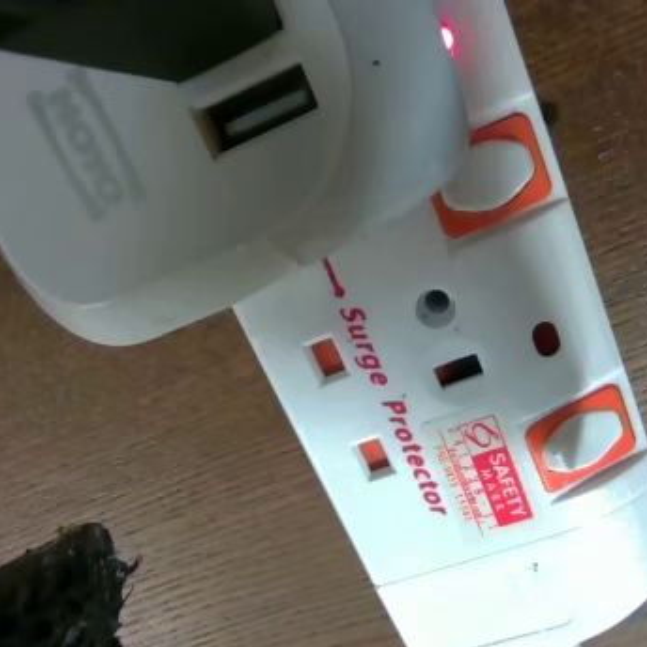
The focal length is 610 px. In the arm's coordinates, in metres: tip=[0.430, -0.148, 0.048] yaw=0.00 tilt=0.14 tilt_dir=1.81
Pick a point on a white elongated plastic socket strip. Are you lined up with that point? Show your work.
White elongated plastic socket strip: at (456, 433)
Going straight down, the gripper lands at: (417, 472)
Gap right in the picture ≈ 0.007 m
Gap up in the picture ≈ 0.009 m
Picture right, in the arm's axes = (cos(yaw), sin(yaw)) = (cos(0.00), sin(0.00)) = (1.000, 0.000)
Picture up, in the arm's axes = (-sin(yaw), cos(yaw)) = (0.000, 1.000)
Move = gap right × picture right + gap up × picture up = 0.007 × (1.000, 0.000) + 0.009 × (0.000, 1.000) = (0.007, 0.009) m
Target = tip + move = (0.430, -0.148) + (0.007, 0.009) = (0.437, -0.139) m
Distance to move = √(0.007² + 0.009²) = 0.011 m
Lined up (within 0.02 m)? 0.011 < 0.02, so yes
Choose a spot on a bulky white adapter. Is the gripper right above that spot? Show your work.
Bulky white adapter: at (173, 153)
Going straight down, the gripper lands at: (417, 472)
Gap right in the picture ≈ -0.028 m
Gap up in the picture ≈ 0.061 m
Picture right, in the arm's axes = (cos(yaw), sin(yaw)) = (cos(0.00), sin(0.00)) = (1.000, 0.000)
Picture up, in the arm's axes = (-sin(yaw), cos(yaw)) = (0.000, 1.000)
Move = gap right × picture right + gap up × picture up = -0.028 × (1.000, 0.000) + 0.061 × (0.000, 1.000) = (-0.028, 0.061) m
Target = tip + move = (0.430, -0.148) + (-0.028, 0.061) = (0.402, -0.087) m
Distance to move = √((-0.028)² + 0.061²) = 0.067 m
Lined up (within 0.02 m)? 0.067 ≥ 0.02, so no
